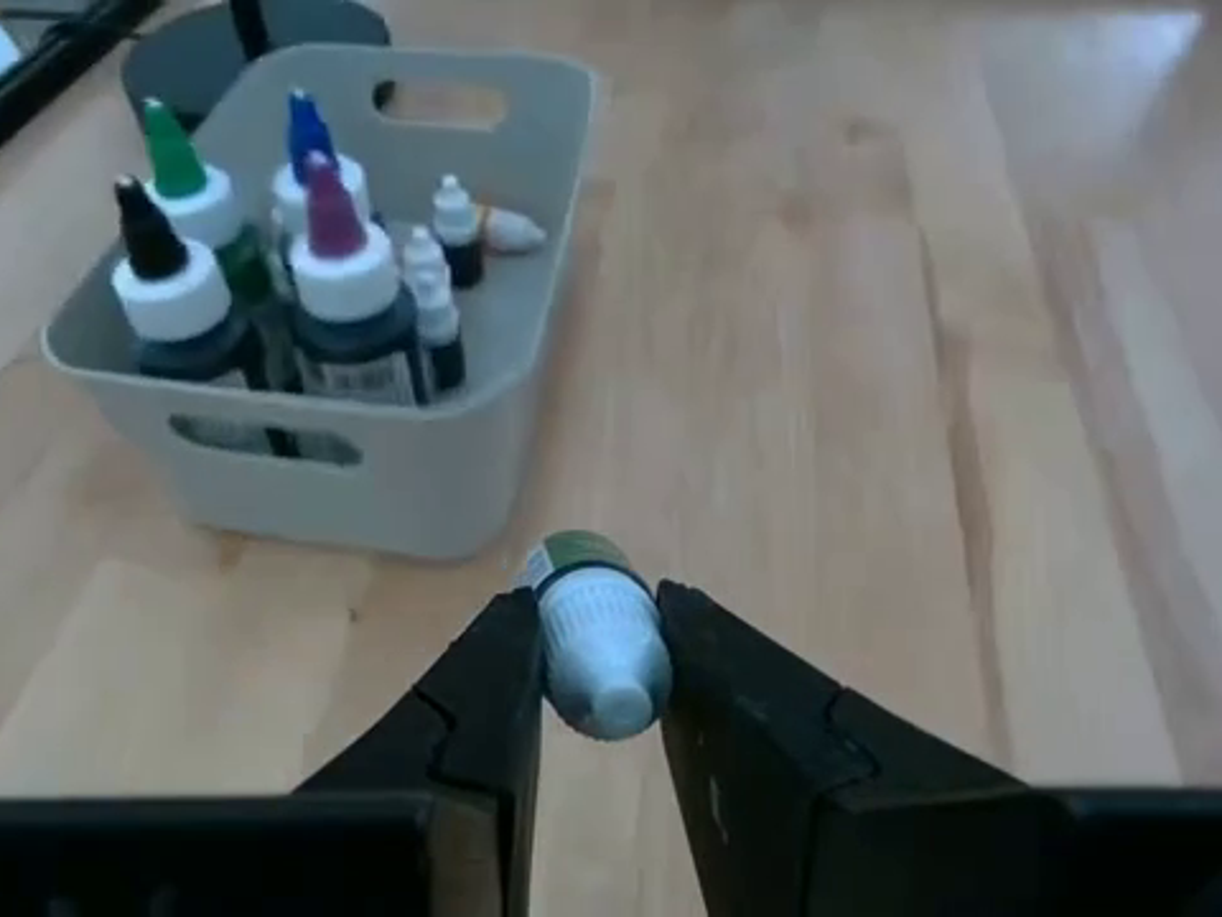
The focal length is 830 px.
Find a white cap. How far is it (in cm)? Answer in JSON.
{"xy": [176, 306], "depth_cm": 21.7}
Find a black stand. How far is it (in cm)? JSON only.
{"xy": [187, 62], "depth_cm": 45.7}
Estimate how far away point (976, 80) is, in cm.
45.9
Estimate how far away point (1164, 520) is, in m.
0.27
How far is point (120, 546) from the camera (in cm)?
28.5
